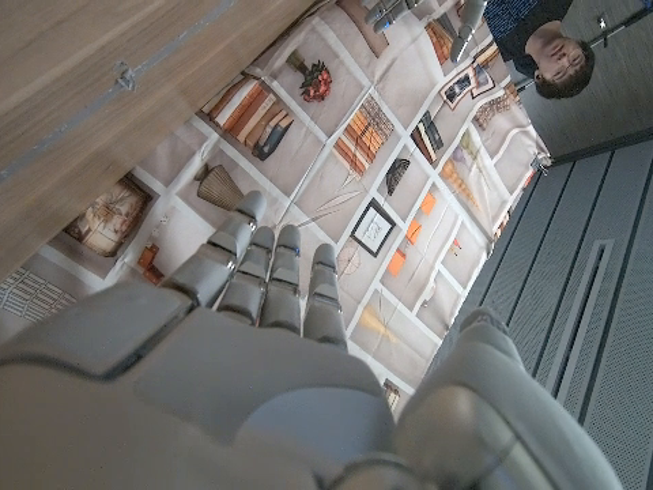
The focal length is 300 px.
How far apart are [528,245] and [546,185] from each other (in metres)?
0.521

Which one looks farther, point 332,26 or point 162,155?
point 332,26

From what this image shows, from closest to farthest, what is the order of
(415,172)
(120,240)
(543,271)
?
(120,240) < (415,172) < (543,271)

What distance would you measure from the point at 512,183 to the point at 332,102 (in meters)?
0.712

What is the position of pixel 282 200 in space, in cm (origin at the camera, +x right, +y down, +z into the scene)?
(-10.0, -9.1, 68.5)

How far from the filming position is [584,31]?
156.2cm

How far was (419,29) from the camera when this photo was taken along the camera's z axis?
2.799 ft

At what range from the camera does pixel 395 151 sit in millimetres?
823

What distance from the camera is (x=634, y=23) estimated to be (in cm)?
143.1

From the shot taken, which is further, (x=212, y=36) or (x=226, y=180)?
(x=226, y=180)

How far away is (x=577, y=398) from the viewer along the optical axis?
1180 millimetres

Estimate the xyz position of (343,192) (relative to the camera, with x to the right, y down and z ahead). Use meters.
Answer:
(0.042, -0.119, 0.753)

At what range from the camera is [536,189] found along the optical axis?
6.978ft

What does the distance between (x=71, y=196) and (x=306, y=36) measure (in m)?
0.569

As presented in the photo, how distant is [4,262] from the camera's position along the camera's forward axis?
0.418m

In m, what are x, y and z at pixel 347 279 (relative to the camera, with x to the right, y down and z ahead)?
(0.053, 0.081, 0.758)

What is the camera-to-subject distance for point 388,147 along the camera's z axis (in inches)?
32.01

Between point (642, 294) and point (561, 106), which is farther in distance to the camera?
point (561, 106)

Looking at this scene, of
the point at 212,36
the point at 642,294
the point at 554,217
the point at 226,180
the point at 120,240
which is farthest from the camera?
the point at 554,217

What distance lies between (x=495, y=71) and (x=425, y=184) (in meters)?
0.440

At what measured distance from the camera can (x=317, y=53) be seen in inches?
28.49

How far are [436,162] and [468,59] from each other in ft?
1.042

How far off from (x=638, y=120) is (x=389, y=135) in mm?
1813
